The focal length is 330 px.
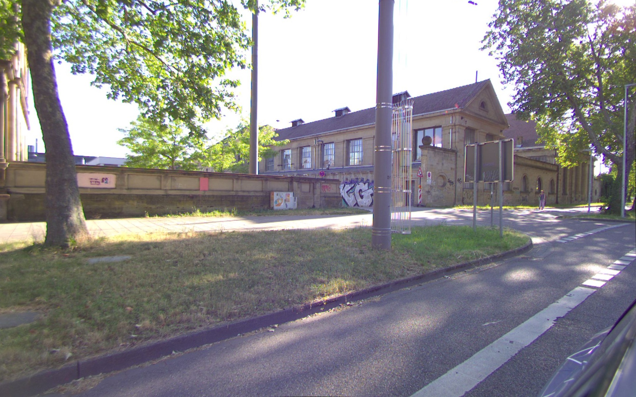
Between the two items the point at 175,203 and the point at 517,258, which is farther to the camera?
the point at 175,203

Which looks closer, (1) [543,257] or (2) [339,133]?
(1) [543,257]

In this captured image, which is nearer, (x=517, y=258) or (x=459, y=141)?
(x=517, y=258)

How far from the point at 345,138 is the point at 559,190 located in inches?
1261

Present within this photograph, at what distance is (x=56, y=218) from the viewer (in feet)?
20.2

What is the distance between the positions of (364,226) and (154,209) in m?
7.99

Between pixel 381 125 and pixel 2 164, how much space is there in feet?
35.8

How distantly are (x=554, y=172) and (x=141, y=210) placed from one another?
49922mm

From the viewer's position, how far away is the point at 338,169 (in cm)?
3224

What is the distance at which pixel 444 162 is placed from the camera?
2613cm

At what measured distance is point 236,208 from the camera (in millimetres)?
14725

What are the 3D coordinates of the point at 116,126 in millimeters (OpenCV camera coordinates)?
(-11156, -3740, 18597)

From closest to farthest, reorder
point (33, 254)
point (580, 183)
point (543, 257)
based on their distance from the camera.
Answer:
point (33, 254), point (543, 257), point (580, 183)

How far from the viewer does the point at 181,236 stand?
26.1 feet

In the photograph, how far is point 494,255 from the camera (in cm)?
747

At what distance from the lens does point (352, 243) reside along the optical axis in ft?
26.2

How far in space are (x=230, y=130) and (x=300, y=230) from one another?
15945 mm

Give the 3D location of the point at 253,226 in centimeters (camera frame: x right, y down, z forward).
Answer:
(-189, 94, 1026)

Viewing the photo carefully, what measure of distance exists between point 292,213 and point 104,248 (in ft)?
27.5

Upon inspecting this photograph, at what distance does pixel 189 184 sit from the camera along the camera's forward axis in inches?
531

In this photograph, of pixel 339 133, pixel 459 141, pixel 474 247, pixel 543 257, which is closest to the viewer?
pixel 474 247

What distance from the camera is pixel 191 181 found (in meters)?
13.5

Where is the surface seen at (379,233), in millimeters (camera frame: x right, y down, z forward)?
(1506, 849, 7489)
